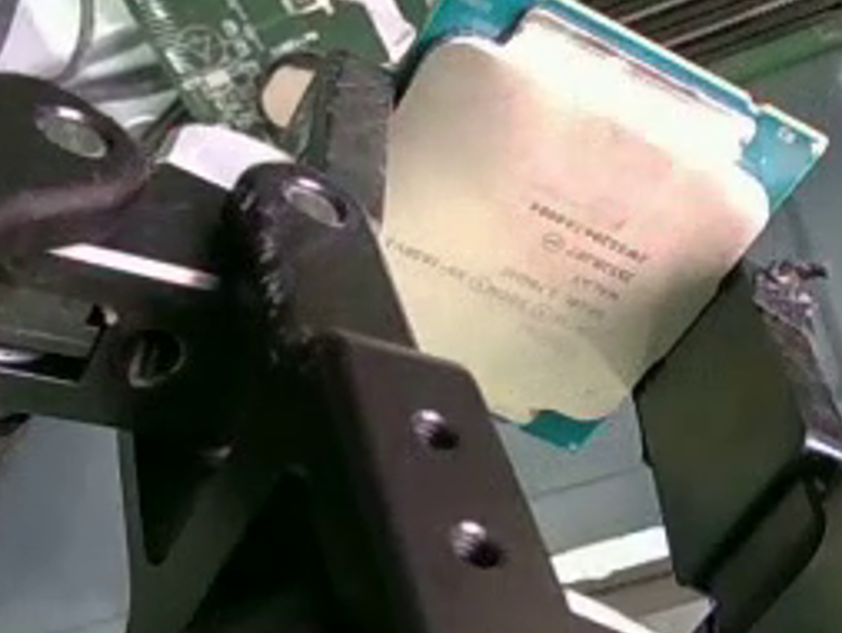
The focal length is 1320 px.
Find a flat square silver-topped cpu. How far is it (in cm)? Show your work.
Location: (570, 211)
Opposite edges: (390, 116), (706, 302)
Apparent size = sqrt((706 - 390)**2 + (302 - 116)**2) = 367 px
True size ~ 4.2 cm
Distance = focal length * true size / apparent size = 1320 * 4.2 / 367 = 15.1 cm
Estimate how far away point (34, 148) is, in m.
0.10
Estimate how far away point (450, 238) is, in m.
0.15
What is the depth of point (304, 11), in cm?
32.6
